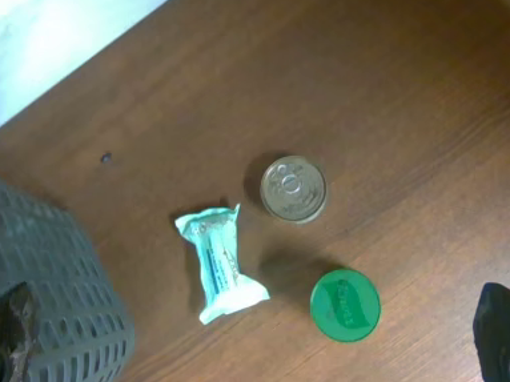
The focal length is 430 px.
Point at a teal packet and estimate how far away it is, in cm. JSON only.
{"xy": [233, 292], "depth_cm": 45.6}
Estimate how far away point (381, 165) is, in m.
0.51
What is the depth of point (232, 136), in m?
0.56
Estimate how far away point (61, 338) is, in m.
0.33
